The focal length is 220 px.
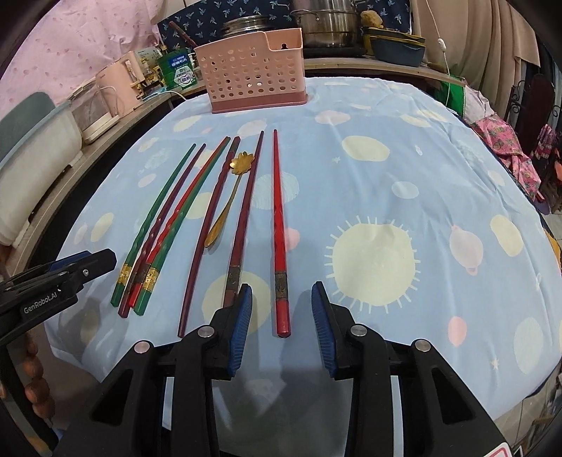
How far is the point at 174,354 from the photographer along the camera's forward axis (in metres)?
0.068

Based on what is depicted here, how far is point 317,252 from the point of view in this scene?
0.474 feet

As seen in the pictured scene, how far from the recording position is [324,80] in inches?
16.86

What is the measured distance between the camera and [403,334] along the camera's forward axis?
0.102 metres

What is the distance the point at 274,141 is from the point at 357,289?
192 mm

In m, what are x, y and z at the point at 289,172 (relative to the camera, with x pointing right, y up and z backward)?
(0.007, 0.060, -0.200)

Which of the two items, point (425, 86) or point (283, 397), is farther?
point (425, 86)

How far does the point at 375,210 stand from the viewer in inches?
6.19

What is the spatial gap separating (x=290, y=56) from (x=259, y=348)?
382 mm

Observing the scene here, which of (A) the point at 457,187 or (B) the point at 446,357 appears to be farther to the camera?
(A) the point at 457,187

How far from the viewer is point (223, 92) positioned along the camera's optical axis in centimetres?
32.8

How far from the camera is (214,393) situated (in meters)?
0.096

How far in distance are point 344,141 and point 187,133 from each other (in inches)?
10.22

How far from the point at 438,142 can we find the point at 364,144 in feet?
0.359

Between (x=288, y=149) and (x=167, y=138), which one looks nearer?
(x=288, y=149)

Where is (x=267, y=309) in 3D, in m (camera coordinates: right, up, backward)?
(-0.009, -0.044, -0.126)

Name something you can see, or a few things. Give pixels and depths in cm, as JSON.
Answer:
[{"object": "bright red chopstick", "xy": [280, 232], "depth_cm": 15.7}]

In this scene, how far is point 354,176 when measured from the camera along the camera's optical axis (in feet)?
0.605
